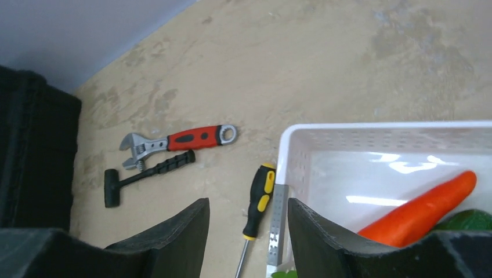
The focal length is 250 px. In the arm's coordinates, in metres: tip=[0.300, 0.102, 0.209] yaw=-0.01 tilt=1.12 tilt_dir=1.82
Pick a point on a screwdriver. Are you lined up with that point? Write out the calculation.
Screwdriver: at (263, 180)
Going straight down, the gripper lands at: (321, 214)
Error right in the image ~ -0.063 m
Error up in the image ~ 0.043 m
Image right, in the arm's axes = (cos(yaw), sin(yaw)) = (cos(-0.01), sin(-0.01)) = (1.000, -0.010)
Image up, in the arm's axes = (-sin(yaw), cos(yaw)) = (0.010, 1.000)
Move = error right * image right + error up * image up = -0.063 * (1.000, -0.010) + 0.043 * (0.010, 1.000) = (-0.063, 0.044) m
Goal = tip + move = (0.300, 0.102) + (-0.063, 0.044) = (0.237, 0.146) m
Length of the move = sqrt((-0.063)**2 + 0.044**2) = 0.077 m
Lined up (within 0.02 m)? 0.077 >= 0.02, so no
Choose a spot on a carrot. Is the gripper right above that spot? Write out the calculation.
Carrot: at (411, 220)
Going straight down, the gripper lands at: (321, 214)
Error right in the image ~ 0.094 m
Error up in the image ~ -0.009 m
Image right, in the arm's axes = (cos(yaw), sin(yaw)) = (cos(-0.01), sin(-0.01)) = (1.000, -0.010)
Image up, in the arm's axes = (-sin(yaw), cos(yaw)) = (0.010, 1.000)
Move = error right * image right + error up * image up = 0.094 * (1.000, -0.010) + (-0.009) * (0.010, 1.000) = (0.094, -0.010) m
Goal = tip + move = (0.300, 0.102) + (0.094, -0.010) = (0.394, 0.092) m
Length of the move = sqrt(0.094**2 + (-0.010)**2) = 0.095 m
Lined up (within 0.02 m)? 0.095 >= 0.02, so no
